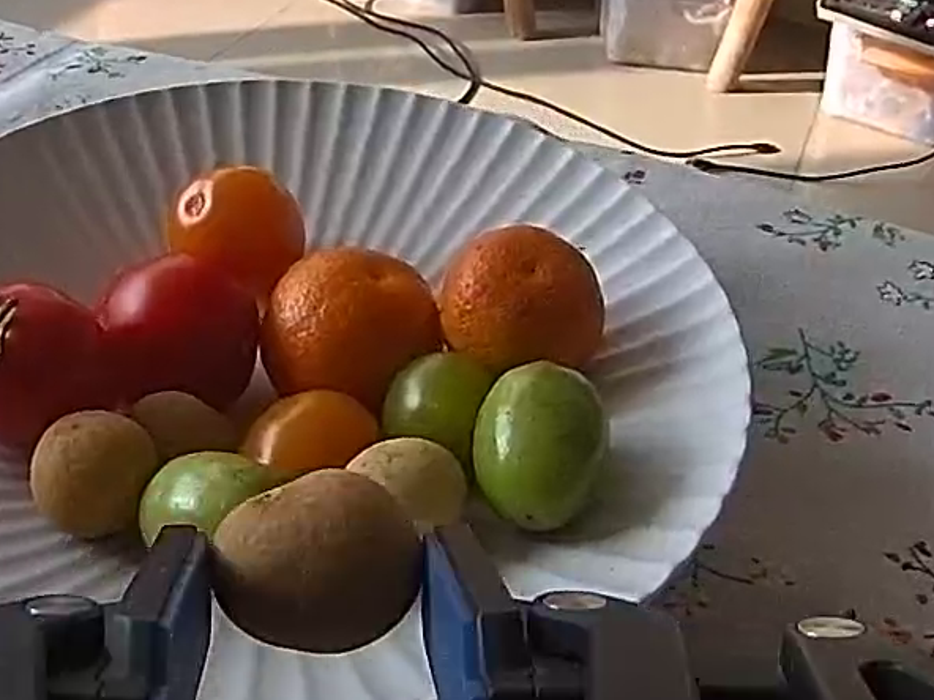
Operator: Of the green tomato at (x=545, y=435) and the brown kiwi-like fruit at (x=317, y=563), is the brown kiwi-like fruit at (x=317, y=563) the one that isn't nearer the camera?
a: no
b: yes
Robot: a: no
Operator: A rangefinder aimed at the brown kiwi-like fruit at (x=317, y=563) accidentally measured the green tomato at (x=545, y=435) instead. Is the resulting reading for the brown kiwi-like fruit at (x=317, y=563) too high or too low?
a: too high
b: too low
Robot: a: too high
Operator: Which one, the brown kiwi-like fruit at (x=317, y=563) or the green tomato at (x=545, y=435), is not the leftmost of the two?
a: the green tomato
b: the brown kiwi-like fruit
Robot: a: the green tomato
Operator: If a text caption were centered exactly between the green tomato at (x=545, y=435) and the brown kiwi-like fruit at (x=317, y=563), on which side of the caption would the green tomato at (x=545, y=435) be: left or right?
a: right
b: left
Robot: a: right
